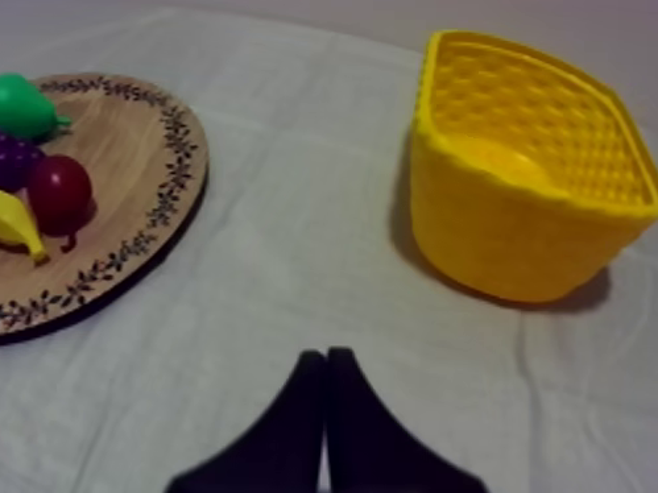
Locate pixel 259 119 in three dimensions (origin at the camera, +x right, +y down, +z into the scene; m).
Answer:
(-0.063, -0.113, 0.446)

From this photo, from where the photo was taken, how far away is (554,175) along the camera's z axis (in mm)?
434

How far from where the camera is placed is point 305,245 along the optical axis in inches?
13.83

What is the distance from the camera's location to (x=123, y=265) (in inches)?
11.83

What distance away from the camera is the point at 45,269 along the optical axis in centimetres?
29.4

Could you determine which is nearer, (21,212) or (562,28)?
(21,212)

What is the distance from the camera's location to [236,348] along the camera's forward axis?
288 millimetres

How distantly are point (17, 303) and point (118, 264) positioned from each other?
0.07 meters

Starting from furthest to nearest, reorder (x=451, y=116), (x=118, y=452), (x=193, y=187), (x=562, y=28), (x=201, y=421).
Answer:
(x=562, y=28), (x=451, y=116), (x=193, y=187), (x=201, y=421), (x=118, y=452)

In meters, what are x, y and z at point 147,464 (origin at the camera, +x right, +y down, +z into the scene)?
(-0.093, 0.110, 0.232)

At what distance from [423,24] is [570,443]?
0.49 meters

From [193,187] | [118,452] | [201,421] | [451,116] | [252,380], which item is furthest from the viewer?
[451,116]

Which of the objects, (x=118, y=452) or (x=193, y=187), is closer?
(x=118, y=452)

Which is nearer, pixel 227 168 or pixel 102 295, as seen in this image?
pixel 102 295

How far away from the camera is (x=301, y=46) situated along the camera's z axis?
1.821 feet

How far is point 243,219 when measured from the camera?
0.36 metres

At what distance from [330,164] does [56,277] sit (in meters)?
0.23

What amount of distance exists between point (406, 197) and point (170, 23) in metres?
0.39

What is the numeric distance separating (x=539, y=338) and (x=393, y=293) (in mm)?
106

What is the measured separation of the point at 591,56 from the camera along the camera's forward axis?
543 mm

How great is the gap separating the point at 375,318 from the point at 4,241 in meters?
0.26

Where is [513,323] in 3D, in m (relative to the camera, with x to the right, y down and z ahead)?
(0.124, 0.052, 0.328)

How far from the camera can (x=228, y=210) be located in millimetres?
364
